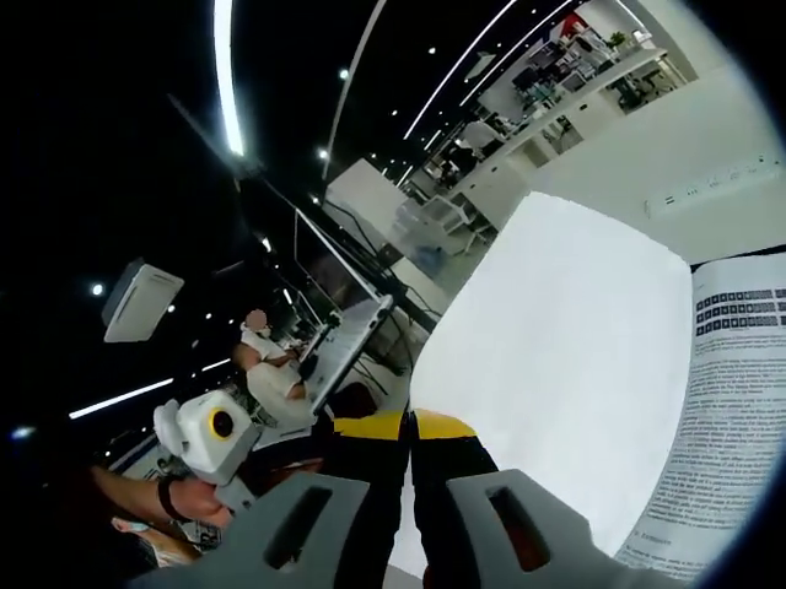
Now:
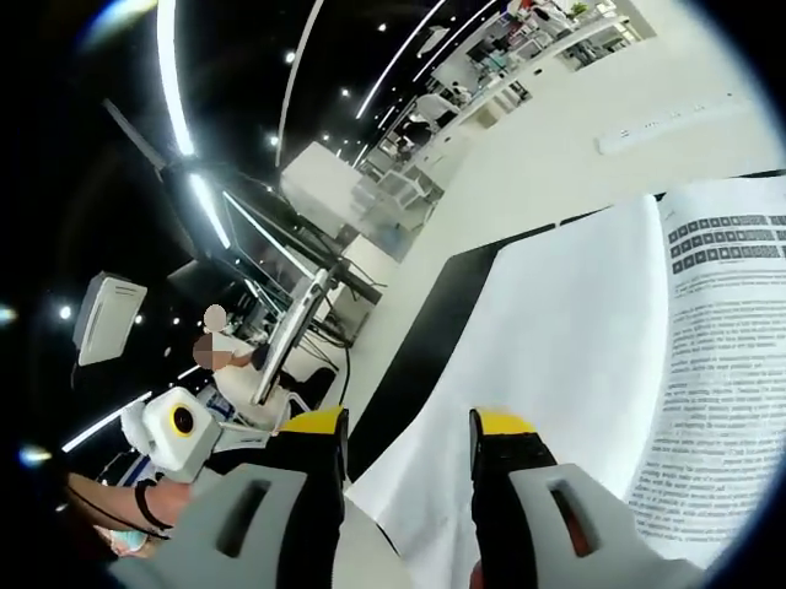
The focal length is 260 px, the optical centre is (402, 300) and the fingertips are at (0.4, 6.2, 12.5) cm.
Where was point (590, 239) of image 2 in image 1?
[625, 295]
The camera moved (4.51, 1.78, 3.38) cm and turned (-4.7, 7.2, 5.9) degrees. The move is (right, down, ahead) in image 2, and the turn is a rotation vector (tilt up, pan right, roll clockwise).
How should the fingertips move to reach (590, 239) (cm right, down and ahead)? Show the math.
Match in image 1: (625, 295)
Lens distortion: too large to triangulate
Estimated depth ≈ 17.6 cm
Right of the camera ≈ 16.1 cm
Down from the camera ≈ -5.2 cm
Offset = (right, down, depth) − fingertips = (16.1, -5.2, 17.6) − (0.4, 6.2, 12.5) = (15.7, -11.4, 5.1) cm
Between the fingers? no
